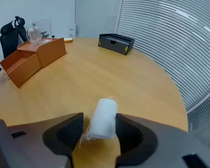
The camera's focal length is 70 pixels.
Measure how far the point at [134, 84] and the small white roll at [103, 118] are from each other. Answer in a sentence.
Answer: A straight line from the point at [134, 84] to the small white roll at [103, 118] would be 6.6 in long.
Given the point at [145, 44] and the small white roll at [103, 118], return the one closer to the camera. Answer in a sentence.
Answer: Weighing the point at [145, 44] against the small white roll at [103, 118] for camera distance, the nearer is the small white roll at [103, 118].
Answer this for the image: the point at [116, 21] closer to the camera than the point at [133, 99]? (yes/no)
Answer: No.
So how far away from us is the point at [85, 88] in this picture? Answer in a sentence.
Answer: From the lens, the point at [85, 88] is about 7.1 in away.
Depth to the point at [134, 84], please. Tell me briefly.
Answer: The point at [134, 84] is at a depth of 8.9 in.
